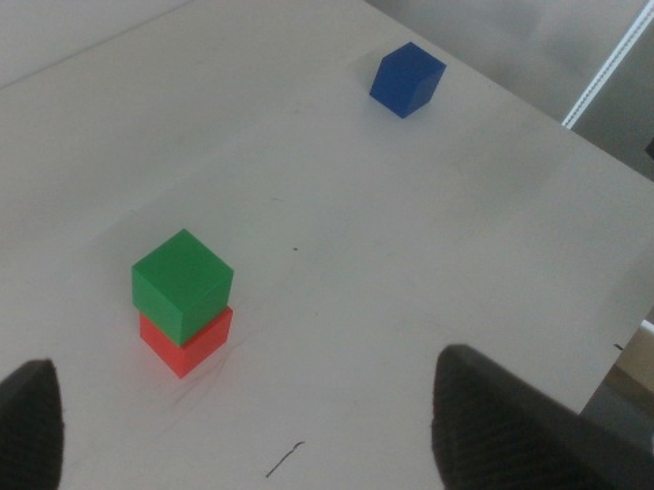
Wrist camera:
### Trimming the picture strip by strip from its bottom, does the blue cube at pixel <412, 68> survive longer than the green cube at pixel <181, 276>?
Yes

### If the blue cube at pixel <412, 68> tows the green cube at pixel <181, 276> behind it, which way is the pair heading in the image, right or left?
Right

### In a y-up frame laid over the photo, is the y component of the offset vector from the blue cube at pixel <412, 68> toward the green cube at pixel <181, 276> positive or negative?
Negative

### Suppose the green cube at pixel <181, 276> stays put and the blue cube at pixel <412, 68> gets nudged toward it. Seen from the camera, does the blue cube at pixel <412, 68> slide left or right?
Left

